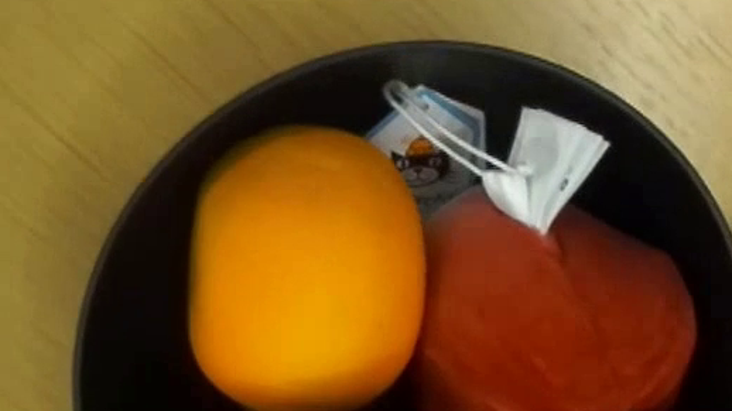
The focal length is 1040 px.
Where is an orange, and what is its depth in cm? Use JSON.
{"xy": [310, 242], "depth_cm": 24.1}
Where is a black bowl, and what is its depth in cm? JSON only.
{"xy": [146, 397], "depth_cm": 28.7}
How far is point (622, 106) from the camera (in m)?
0.24
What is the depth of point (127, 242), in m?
0.26
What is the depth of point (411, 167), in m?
0.28
